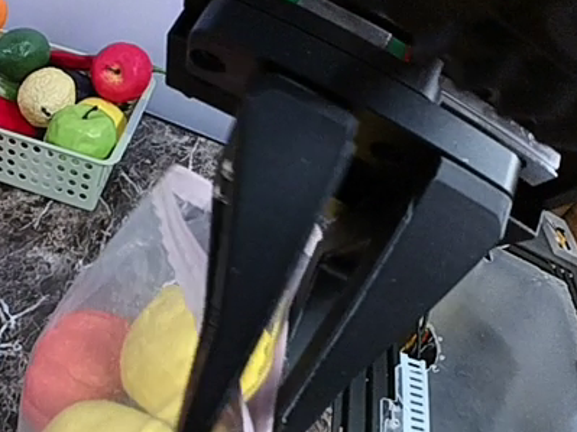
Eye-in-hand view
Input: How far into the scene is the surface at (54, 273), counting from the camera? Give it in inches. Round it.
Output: 18
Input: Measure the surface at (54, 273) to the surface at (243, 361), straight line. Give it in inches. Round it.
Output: 17
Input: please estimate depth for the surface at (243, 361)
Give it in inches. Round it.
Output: 4
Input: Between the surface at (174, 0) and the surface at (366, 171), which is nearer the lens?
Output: surface at (366, 171)
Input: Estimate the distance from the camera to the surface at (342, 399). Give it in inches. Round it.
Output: 20
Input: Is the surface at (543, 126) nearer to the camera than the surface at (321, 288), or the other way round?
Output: surface at (543, 126)
